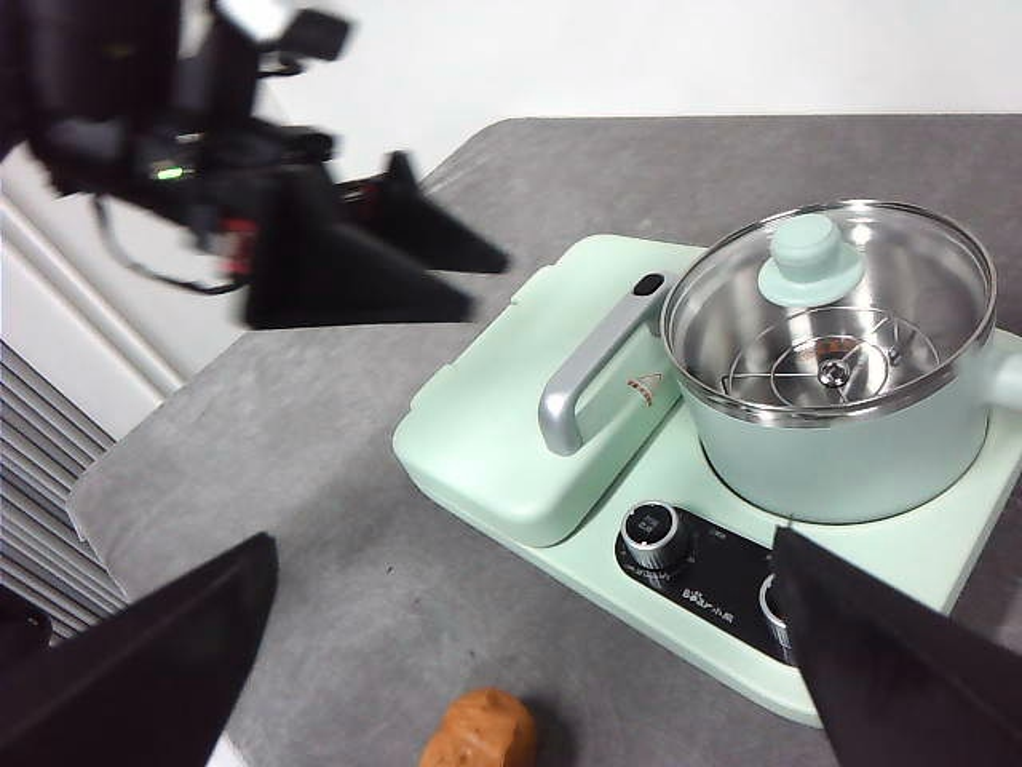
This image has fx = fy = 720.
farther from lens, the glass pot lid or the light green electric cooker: the light green electric cooker
